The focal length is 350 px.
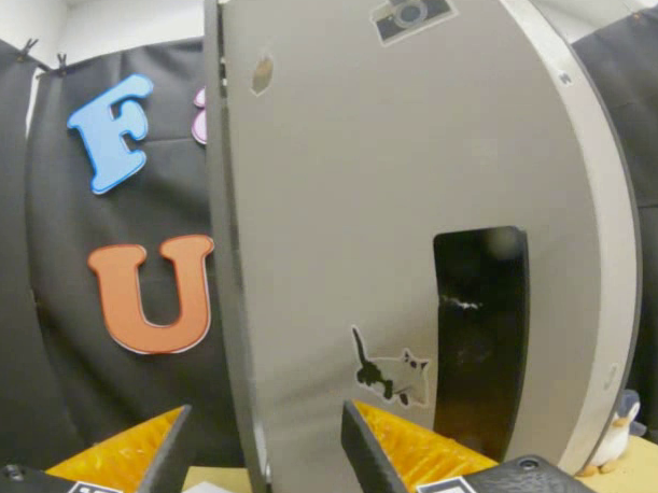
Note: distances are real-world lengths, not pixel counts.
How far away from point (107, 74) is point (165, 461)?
3.103 ft

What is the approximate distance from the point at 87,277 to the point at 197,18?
82.8cm

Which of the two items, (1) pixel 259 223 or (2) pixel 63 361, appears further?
(2) pixel 63 361

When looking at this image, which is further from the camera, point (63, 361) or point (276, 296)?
point (63, 361)

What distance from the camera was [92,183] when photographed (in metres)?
0.630

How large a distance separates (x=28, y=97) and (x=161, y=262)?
2.117ft

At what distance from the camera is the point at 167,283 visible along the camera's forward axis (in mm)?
662

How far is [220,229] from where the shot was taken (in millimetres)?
257

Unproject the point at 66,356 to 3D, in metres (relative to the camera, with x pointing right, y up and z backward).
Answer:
(-0.612, -0.302, -0.602)

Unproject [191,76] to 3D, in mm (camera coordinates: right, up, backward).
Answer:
(-308, 464, -679)

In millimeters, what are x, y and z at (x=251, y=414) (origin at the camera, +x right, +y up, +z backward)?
(-61, -163, -254)

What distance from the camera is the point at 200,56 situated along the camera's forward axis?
2.235 feet

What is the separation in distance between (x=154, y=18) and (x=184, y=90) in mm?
374

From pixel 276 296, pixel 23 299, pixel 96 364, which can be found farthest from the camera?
pixel 96 364

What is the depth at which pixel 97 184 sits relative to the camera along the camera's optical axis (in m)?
0.625

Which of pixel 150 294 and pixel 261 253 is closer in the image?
pixel 261 253

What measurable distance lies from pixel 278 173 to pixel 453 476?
21.9cm

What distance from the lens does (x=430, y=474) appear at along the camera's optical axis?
0.082 meters

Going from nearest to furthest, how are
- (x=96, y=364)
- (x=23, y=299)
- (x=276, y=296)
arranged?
(x=276, y=296) < (x=23, y=299) < (x=96, y=364)

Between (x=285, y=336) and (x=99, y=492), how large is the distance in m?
0.187

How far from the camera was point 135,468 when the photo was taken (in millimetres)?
74

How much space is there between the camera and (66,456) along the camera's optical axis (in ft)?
1.641

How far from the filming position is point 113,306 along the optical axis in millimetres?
634
